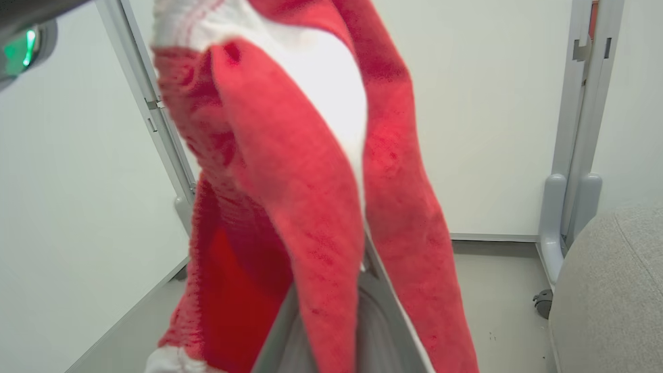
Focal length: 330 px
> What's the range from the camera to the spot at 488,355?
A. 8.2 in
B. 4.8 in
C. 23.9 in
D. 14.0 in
C
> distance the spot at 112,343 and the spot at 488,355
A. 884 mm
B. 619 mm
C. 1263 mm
A
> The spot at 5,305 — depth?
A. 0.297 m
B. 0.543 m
B
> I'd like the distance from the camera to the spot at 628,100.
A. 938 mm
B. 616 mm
B
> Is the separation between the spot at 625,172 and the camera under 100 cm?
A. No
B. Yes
B
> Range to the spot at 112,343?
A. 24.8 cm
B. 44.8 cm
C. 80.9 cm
C
